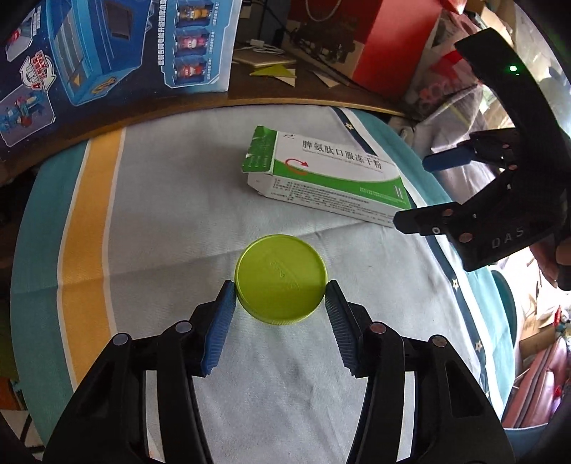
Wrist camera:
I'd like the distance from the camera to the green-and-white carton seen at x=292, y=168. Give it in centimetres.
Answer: ~17.1 centimetres.
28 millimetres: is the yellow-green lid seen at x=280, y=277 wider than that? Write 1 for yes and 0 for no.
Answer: 1
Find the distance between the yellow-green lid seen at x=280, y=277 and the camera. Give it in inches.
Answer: ~4.8 inches.
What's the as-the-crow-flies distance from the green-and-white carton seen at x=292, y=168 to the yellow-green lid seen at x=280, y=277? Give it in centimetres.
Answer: ~9.2 centimetres.
